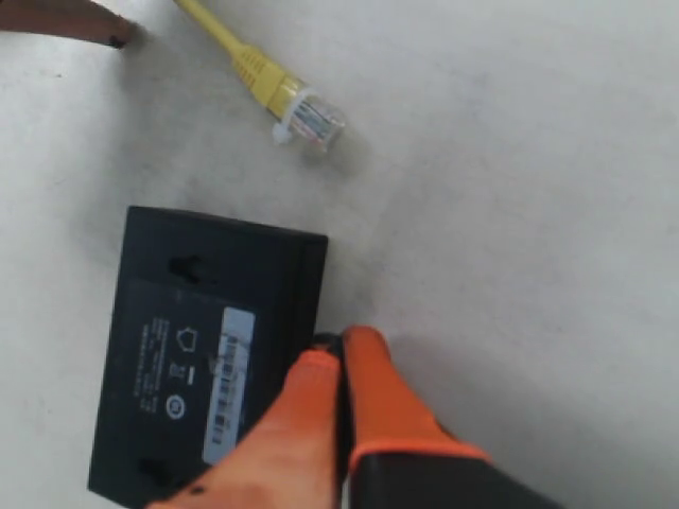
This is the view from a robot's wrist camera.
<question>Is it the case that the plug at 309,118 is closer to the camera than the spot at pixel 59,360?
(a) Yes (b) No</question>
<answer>a</answer>
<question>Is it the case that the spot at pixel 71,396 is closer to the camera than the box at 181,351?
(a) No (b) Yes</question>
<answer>a</answer>
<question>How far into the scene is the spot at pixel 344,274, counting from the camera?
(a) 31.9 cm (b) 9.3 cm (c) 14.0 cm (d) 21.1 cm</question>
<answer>c</answer>
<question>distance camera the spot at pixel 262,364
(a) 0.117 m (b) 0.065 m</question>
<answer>a</answer>
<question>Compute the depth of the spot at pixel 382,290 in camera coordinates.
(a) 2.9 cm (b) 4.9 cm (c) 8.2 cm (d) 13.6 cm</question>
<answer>d</answer>
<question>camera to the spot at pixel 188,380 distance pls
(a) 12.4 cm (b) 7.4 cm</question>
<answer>a</answer>
